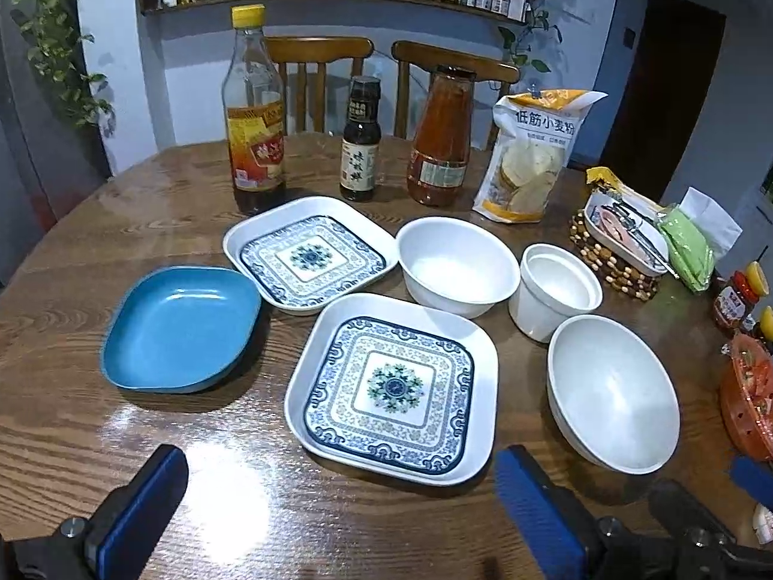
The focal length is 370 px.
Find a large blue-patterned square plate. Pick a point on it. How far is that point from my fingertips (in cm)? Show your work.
Where the fingertips would meet: at (345, 438), depth ≈ 13.1 cm
Large blue-patterned square plate: at (393, 387), depth ≈ 27.5 cm
Ahead = object depth - fingertip depth = 27.5 - 13.1 = 14.4 cm
Right of the fingertips ≈ 3.5 cm
Down from the fingertips ≈ -0.1 cm
Total distance = √(ahead² + right² + down²) = √(14.4² + 3.5² + (-0.1)²) = 14.8 cm
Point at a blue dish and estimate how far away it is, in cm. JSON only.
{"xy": [183, 325], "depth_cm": 29.7}
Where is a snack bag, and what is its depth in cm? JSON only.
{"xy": [536, 128], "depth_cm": 34.3}
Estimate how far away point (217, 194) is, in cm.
43.8
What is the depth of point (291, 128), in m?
1.130
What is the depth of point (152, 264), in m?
0.351
